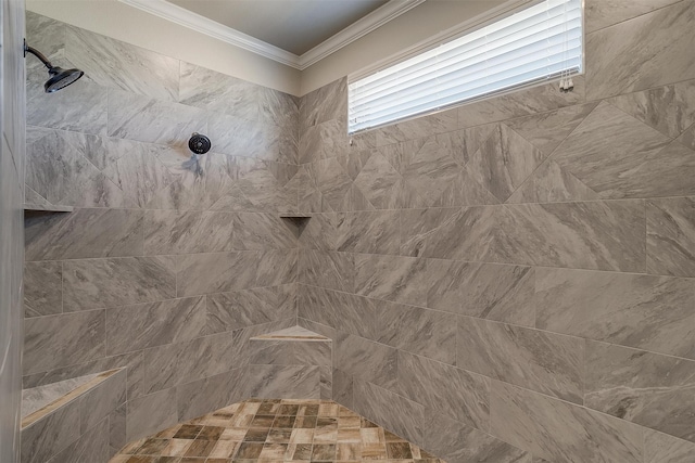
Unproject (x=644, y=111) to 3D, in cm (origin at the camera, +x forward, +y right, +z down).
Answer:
(131, 111, -45)

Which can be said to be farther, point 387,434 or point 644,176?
point 387,434

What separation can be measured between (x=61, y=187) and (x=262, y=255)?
1.27m

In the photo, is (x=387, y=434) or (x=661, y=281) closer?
(x=661, y=281)

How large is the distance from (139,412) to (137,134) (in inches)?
64.9

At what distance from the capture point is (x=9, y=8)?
1.36 ft

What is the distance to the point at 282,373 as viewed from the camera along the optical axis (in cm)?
258

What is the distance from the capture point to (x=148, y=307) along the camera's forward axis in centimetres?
214

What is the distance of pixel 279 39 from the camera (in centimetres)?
258

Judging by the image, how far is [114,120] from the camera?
6.62 feet

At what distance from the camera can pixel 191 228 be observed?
7.63ft

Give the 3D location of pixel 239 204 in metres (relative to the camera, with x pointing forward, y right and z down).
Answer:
(2.56, -0.79, -0.20)

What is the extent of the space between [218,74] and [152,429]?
2.34 m

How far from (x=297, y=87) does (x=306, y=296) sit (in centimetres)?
174

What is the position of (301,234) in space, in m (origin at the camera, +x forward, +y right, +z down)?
(2.88, -0.38, 0.03)

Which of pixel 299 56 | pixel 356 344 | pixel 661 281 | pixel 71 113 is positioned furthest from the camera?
pixel 299 56

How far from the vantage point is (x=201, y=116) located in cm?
237

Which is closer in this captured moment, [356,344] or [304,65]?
[356,344]

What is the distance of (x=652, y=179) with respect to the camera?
50.8 inches

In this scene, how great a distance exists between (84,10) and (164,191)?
40.8 inches

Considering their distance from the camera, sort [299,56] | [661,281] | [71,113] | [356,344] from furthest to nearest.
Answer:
[299,56] → [356,344] → [71,113] → [661,281]

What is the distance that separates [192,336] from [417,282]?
1510 millimetres

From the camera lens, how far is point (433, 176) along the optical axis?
1974 millimetres
